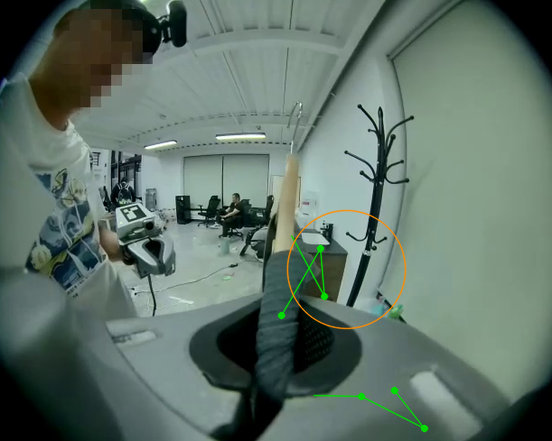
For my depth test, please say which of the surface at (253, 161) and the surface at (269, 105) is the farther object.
the surface at (253, 161)
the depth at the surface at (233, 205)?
~3.48 m
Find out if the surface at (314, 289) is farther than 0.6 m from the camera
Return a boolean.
true
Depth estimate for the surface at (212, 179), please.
~4.49 m
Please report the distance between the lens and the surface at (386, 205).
~0.76 m
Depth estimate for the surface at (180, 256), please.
~2.28 m
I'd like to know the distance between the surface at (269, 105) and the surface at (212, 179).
~3.25 m
